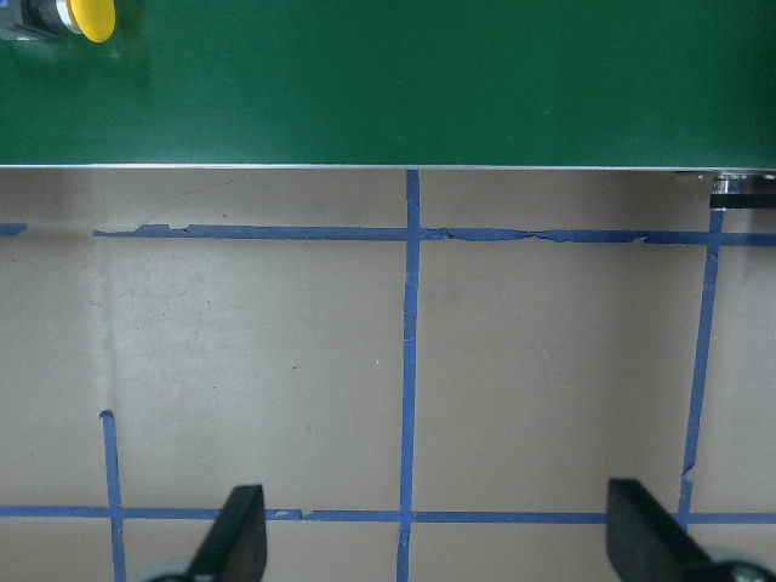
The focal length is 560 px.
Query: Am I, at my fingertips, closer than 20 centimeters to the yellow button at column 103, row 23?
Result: no
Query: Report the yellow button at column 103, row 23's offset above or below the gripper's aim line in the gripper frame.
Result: 19.8 centimeters up
